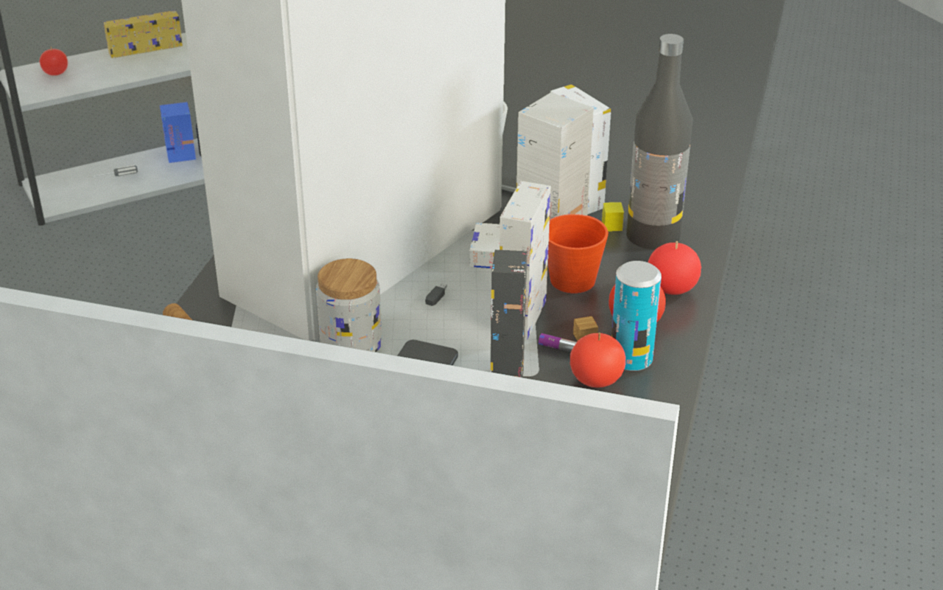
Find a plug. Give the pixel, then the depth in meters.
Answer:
[435, 294], 1.795 meters

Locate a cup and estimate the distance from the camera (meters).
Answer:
(575, 251), 1.766 meters

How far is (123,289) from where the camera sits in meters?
3.099

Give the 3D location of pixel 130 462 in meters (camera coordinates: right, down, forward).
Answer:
(-0.322, 0.158, 1.289)

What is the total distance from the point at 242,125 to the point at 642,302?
1.691ft

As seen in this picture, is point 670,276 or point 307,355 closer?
point 307,355

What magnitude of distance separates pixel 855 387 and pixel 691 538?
0.585 m

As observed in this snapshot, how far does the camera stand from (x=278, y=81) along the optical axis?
1.527 metres

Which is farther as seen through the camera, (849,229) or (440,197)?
(849,229)

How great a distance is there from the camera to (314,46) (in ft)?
5.017

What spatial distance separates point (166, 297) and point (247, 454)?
190.2cm

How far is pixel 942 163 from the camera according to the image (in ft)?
11.730

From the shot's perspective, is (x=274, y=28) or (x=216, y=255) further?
(x=216, y=255)

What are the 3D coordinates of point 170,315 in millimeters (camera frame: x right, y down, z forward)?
(-384, 26, 1739)

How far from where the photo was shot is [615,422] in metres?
1.101

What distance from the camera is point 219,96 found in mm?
1606

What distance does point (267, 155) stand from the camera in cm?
160.3

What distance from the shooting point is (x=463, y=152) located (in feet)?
6.077

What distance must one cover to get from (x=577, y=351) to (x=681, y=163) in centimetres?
35.2
